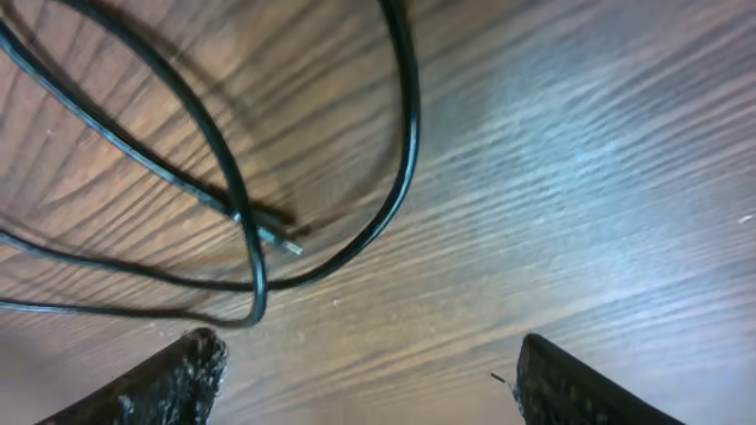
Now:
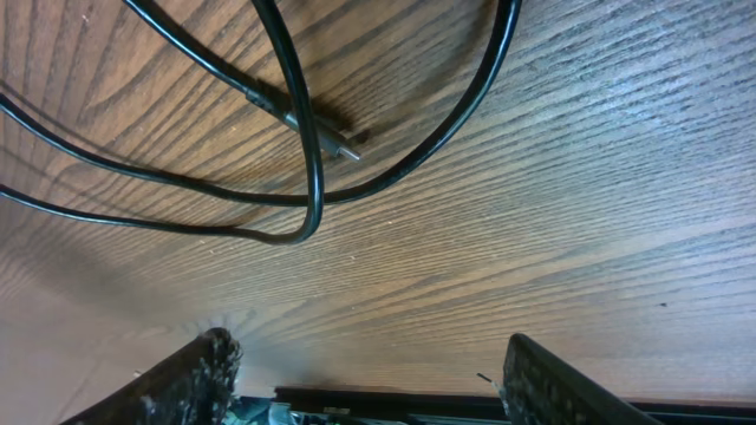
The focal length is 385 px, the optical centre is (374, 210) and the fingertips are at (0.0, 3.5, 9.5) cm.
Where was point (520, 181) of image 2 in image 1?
[445, 265]
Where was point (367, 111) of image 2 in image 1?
[308, 210]
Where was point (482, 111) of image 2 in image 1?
[406, 210]
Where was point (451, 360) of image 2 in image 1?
out of view
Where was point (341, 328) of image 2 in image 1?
[297, 405]
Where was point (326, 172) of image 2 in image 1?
[270, 262]
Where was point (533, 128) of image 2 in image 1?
[450, 222]
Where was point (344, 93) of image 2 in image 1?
[287, 196]
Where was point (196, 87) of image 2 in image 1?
[152, 188]
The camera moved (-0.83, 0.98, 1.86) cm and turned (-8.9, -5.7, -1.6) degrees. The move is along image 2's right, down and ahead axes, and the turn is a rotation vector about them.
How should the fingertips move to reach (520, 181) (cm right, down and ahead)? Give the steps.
In image 1: (445, 265)
Lens distortion: small
With the camera's turn undone = (445, 265) rotated by (8.9, 5.7, 1.6) degrees = (484, 208)
Parallax in x = 484 - 520 = -36 px
Pixels from centre = 484 - 374 = 110 px
Depth = (focal length * move right - pixels from centre * move ahead) / parallax = (385 * (-0.83) - 110 * 1.86) / (-36) = (-319.55 - 204.6) / (-36) = -524.15 / (-36) = 14.6 cm
Right of the camera = (x - centre x) * depth / focal length = (520 - 374) * 14.6 / 385 = 5.5 cm
Down from the camera = (y - centre y) * depth / focal length = (181 - 210) * 14.6 / 385 = -1.1 cm
From the fingertips = (right, down, depth) - fingertips = (5.5, -1.1, 14.6) - (0.0, 3.5, 9.5) = (5.5, -4.6, 5.1) cm
Between the fingers? no
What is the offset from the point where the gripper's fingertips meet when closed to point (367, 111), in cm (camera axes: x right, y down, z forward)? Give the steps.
In image 1: (308, 210)
Lens distortion: small
With the camera's turn undone = (308, 210) rotated by (8.9, 5.7, 1.6) degrees = (347, 149)
Parallax in y = 149 - 111 = 38 px
Pixels from centre = 149 - 210 = -61 px
Depth = (focal length * move down - pixels from centre * move ahead) / parallax = (385 * 0.98 - (-61) * 1.86) / 38 = (377.3 - (-113.46)) / 38 = 490.76 / 38 = 12.9 cm
Right of the camera = (x - centre x) * depth / focal length = (367 - 374) * 12.9 / 385 = -0.2 cm
Down from the camera = (y - centre y) * depth / focal length = (111 - 210) * 12.9 / 385 = -3.3 cm
From the fingertips = (right, down, depth) - fingertips = (-0.2, -3.3, 12.9) - (0.0, 3.5, 9.5) = (-0.2, -6.8, 3.4) cm
Between the fingers? no
